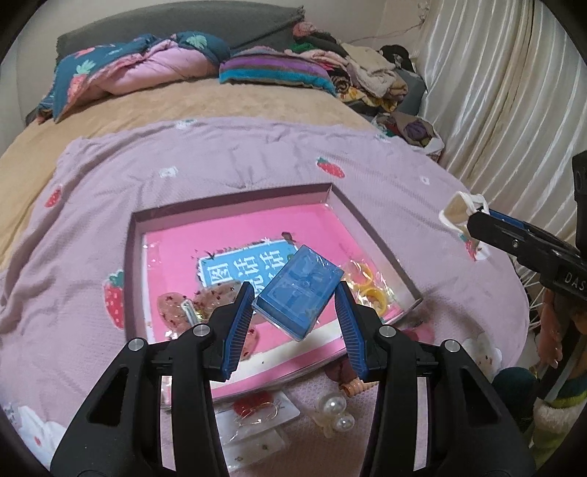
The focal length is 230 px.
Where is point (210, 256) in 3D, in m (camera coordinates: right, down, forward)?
(-0.101, 0.027, 0.258)

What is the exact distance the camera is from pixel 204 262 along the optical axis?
9.88 inches

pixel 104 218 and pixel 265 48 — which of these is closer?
pixel 104 218

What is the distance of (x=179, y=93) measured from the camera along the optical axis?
714mm

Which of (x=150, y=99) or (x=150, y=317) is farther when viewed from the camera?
(x=150, y=99)

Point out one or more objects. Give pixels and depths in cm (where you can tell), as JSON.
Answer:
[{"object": "clear bag", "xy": [367, 288]}, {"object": "small blue box", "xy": [299, 292], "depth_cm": 10.7}, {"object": "lace bow clip", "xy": [206, 306]}, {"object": "open pink-lined tray", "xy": [231, 200], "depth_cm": 29.7}]

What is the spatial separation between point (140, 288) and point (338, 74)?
1.683 meters

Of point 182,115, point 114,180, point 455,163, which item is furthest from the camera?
point 455,163

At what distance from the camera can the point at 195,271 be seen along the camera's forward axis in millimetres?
241

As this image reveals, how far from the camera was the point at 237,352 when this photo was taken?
78 mm

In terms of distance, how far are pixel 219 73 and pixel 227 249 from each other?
0.999 m

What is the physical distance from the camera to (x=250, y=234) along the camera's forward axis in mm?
294

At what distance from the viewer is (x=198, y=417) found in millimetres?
39

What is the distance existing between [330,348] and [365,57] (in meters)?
1.986

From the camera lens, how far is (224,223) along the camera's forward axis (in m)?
0.297

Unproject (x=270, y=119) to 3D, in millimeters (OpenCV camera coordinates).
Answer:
(-63, -316, 568)

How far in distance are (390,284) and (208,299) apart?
221 mm

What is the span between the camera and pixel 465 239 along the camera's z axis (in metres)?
0.387
